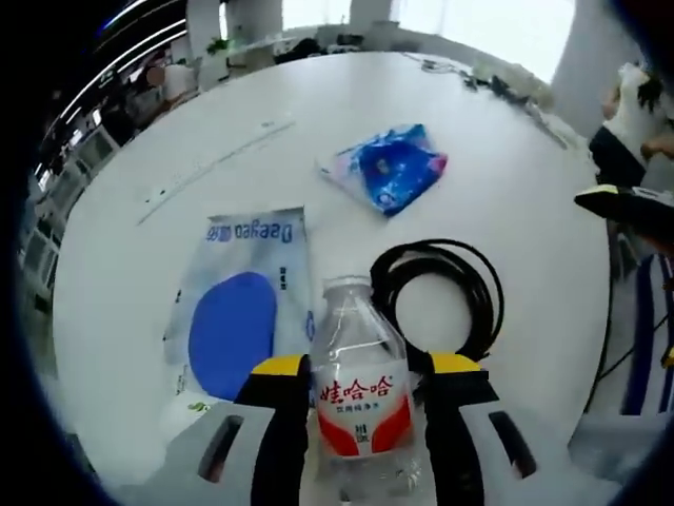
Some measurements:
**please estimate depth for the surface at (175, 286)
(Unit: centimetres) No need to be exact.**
About 16 centimetres.

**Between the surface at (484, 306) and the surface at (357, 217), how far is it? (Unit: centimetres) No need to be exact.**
Close to 14 centimetres.

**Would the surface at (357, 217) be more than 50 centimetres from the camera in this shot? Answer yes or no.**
no

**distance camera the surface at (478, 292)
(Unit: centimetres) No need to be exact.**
Roughly 17 centimetres from the viewpoint.

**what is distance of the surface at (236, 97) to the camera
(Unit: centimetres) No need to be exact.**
That's 39 centimetres.

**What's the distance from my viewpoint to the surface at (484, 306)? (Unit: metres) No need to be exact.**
It's about 0.16 metres away.

